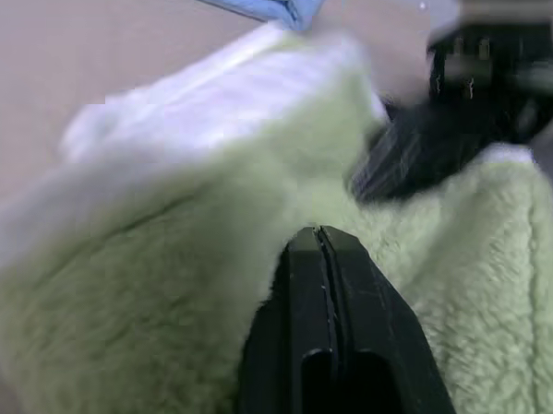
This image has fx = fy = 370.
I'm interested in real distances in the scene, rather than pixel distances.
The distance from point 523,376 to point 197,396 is 2 inches.
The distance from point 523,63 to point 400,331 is 5 inches.
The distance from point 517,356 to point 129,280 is 3 inches.
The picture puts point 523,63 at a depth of 5 inches.
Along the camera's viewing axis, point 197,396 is 2 inches out.
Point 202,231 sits 3 inches from the camera.
